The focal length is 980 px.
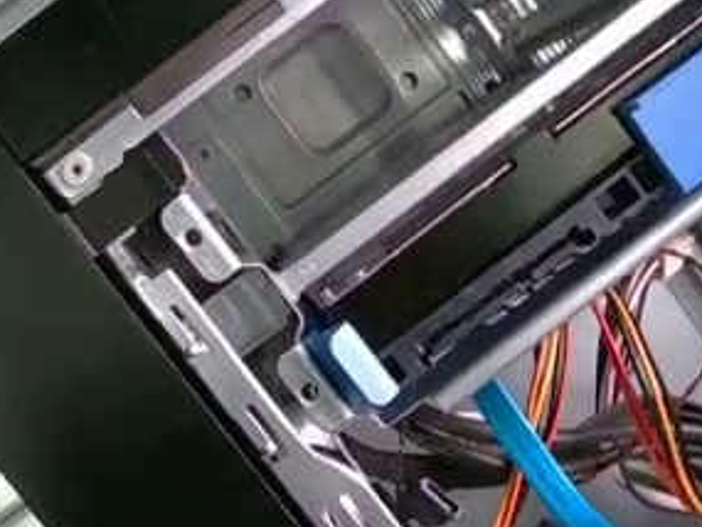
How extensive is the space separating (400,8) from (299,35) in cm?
3.6

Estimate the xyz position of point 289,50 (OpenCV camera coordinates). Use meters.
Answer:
(-0.021, -0.073, 0.331)

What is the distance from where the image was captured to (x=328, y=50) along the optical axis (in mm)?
333

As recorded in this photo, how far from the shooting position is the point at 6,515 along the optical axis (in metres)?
0.33

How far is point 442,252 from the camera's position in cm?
19.0

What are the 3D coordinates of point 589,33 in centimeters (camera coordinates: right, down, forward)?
(4.6, -4.5, 19.4)

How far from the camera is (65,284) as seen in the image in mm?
162

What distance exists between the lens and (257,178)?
33.2 cm

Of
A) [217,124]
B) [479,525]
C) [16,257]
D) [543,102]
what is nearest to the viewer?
[16,257]

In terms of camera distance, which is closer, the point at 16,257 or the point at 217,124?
the point at 16,257

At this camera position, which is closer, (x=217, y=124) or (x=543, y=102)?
(x=543, y=102)

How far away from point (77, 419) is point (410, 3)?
21.8 centimetres

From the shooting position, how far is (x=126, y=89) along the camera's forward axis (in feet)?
0.53

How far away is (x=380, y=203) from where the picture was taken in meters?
0.19

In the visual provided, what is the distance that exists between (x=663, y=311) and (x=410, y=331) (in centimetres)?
18.9

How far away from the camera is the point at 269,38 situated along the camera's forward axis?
0.556 feet

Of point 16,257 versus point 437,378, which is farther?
point 437,378

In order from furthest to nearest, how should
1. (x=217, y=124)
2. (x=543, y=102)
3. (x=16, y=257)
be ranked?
(x=217, y=124), (x=543, y=102), (x=16, y=257)

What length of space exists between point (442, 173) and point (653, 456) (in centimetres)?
13.5

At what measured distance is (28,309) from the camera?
0.528 ft

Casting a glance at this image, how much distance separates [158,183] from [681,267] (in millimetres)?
236

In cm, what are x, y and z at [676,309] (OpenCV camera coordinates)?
(11.2, 1.6, 35.2)

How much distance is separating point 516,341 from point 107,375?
8.2cm
